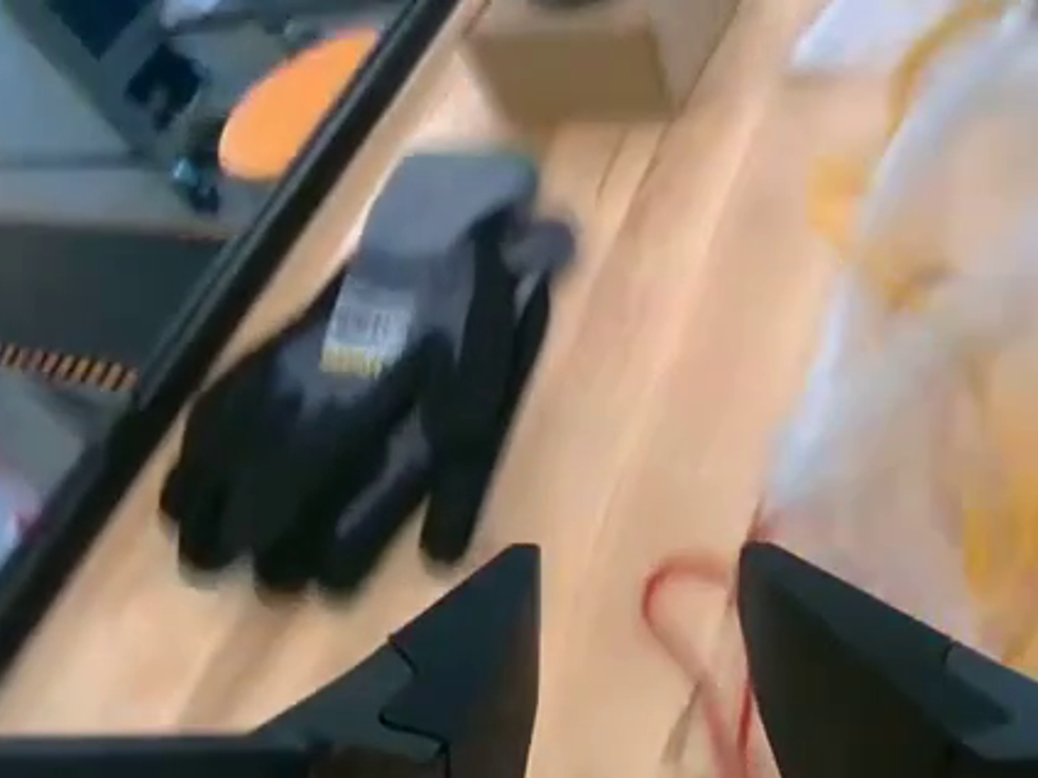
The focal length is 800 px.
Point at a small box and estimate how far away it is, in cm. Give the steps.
Position in the image: (601, 59)
Edge pixels: (471, 61), (706, 61)
Span in the image = 706 - 471 = 235 px
Physical span ≈ 11.6 cm
Distance from the camera = focal length * physical span / span in the image = 800 * 11.6 / 235 = 39.5 cm
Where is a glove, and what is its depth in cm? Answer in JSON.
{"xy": [351, 424], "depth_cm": 31.0}
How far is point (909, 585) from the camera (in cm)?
23.0
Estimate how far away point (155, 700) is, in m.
0.295
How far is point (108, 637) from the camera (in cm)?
31.9
